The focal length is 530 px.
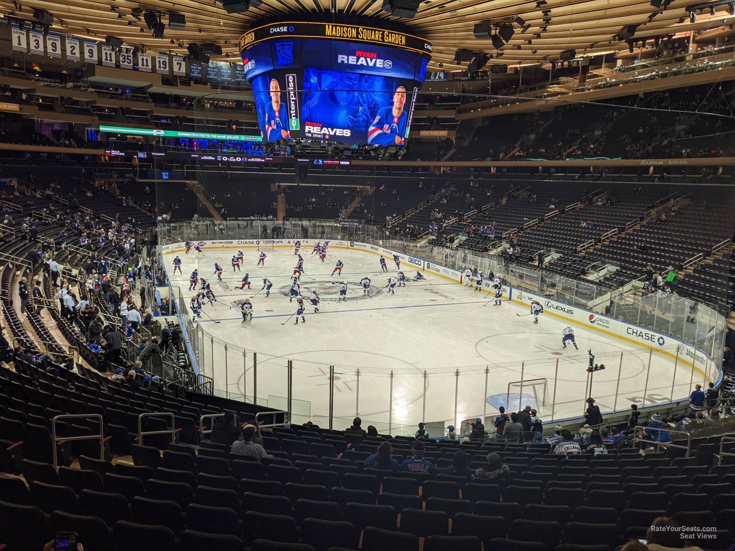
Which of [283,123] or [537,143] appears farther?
[537,143]

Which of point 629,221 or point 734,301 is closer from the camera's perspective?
point 734,301

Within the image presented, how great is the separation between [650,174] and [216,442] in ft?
106

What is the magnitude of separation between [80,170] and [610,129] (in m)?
42.5

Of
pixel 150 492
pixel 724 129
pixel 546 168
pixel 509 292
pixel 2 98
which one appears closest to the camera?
pixel 150 492

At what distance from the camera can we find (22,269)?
21156 mm

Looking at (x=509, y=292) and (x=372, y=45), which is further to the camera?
(x=509, y=292)

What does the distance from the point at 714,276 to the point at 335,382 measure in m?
11.6

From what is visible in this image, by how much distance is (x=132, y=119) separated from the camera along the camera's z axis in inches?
1935

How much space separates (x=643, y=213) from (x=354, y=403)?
24.3 meters

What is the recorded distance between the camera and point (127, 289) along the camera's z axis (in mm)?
19609

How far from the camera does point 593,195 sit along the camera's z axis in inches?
1369

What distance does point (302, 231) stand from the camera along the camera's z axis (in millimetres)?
45094

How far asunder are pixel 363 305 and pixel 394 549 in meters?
20.9

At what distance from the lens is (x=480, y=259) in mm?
28719

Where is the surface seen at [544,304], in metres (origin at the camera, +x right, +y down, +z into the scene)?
(8.04, 1.31, 23.81)

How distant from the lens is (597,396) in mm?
13281

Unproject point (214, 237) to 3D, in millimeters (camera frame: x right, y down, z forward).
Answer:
(-12269, -3077, 42094)

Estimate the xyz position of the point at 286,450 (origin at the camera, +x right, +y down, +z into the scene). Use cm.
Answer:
(-124, 268, 802)

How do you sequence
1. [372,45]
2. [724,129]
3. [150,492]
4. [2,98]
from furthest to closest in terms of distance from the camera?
[2,98] > [372,45] > [724,129] > [150,492]

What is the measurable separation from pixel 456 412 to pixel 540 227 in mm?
24821

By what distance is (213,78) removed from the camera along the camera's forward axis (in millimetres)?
48250

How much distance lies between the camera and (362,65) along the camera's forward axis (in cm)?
2003
